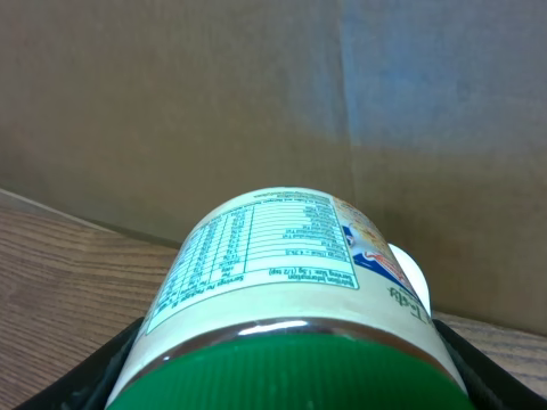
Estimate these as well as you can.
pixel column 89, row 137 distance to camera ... 11 inches
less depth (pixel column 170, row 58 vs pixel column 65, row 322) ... Pixel column 170, row 58
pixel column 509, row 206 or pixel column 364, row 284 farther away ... Pixel column 509, row 206
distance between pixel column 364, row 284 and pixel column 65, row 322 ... 11 inches
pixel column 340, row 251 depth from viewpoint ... 3 inches
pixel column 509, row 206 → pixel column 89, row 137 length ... 11 inches
